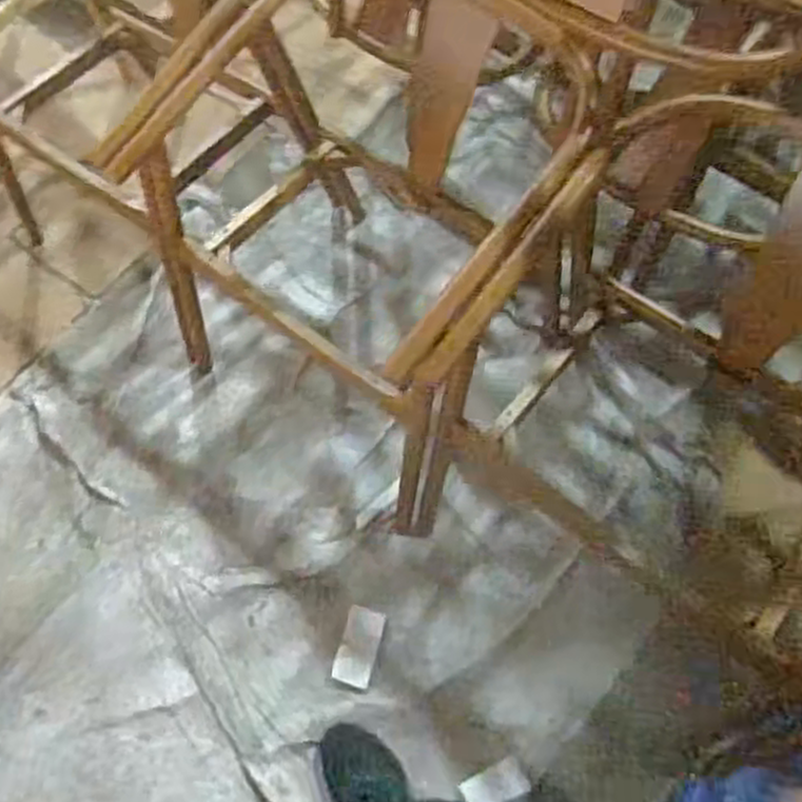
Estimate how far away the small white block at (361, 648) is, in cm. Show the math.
Edge pixels: (369, 608), (346, 688)
True size ≈ 13.5 cm
Size in the image = √((369 - 346)² + (688 - 608)²) = 83 px
Focal length ≈ 830 px
Depth = focal length × true size / size in the image = 830 × 13.5 / 83 = 135.0 cm
